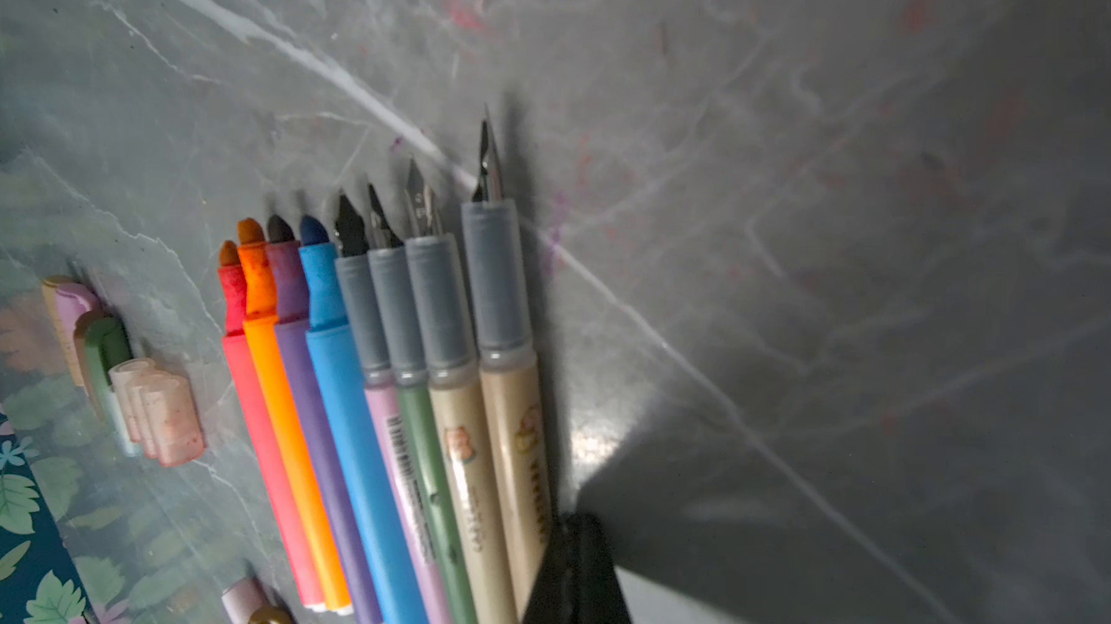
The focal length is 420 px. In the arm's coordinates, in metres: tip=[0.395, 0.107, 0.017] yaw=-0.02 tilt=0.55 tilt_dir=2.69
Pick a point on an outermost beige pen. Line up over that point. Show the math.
Outermost beige pen: at (517, 443)
Where the gripper would land: (576, 529)
Error right in the picture ≈ -0.008 m
Error up in the picture ≈ 0.024 m
Picture right, in the arm's axes = (cos(yaw), sin(yaw)) = (cos(-0.02), sin(-0.02)) = (1.000, -0.020)
Picture up, in the arm's axes = (-sin(yaw), cos(yaw)) = (0.020, 1.000)
Move = error right × picture right + error up × picture up = -0.008 × (1.000, -0.020) + 0.024 × (0.020, 1.000) = (-0.008, 0.024) m
Target = tip + move = (0.395, 0.107) + (-0.008, 0.024) = (0.387, 0.131) m
Length of the move = √((-0.008)² + 0.024²) = 0.025 m
Lined up before the move (within 0.02 m)? 0.025 ≥ 0.02, so no
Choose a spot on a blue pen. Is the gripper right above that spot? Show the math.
Blue pen: at (365, 443)
Where the gripper would land: (576, 529)
Error right in the picture ≈ -0.055 m
Error up in the picture ≈ 0.012 m
Picture right, in the arm's axes = (cos(yaw), sin(yaw)) = (cos(-0.02), sin(-0.02)) = (1.000, -0.020)
Picture up, in the arm's axes = (-sin(yaw), cos(yaw)) = (0.020, 1.000)
Move = error right × picture right + error up × picture up = -0.055 × (1.000, -0.020) + 0.012 × (0.020, 1.000) = (-0.055, 0.013) m
Target = tip + move = (0.395, 0.107) + (-0.055, 0.013) = (0.340, 0.120) m
Length of the move = √((-0.055)² + 0.013²) = 0.057 m
Lined up (within 0.02 m)? 0.057 ≥ 0.02, so no
